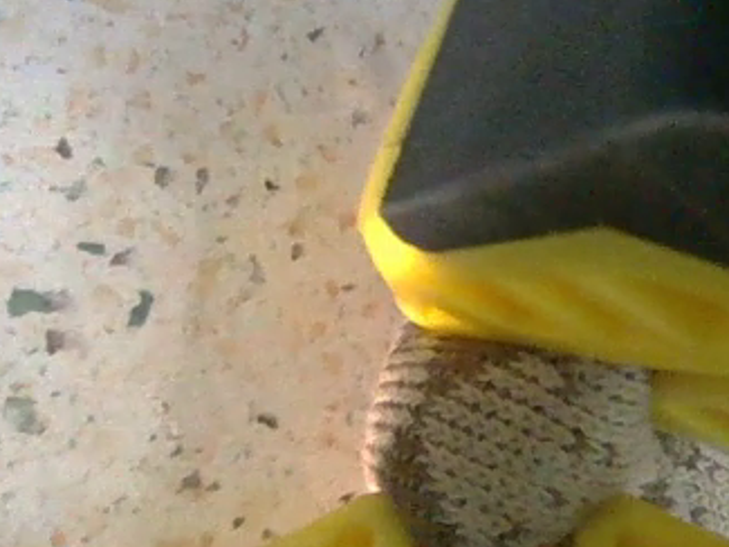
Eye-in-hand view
closer one? the spot at pixel [718, 393] / the spot at pixel [41, 32]
Options: the spot at pixel [41, 32] | the spot at pixel [718, 393]
=> the spot at pixel [718, 393]
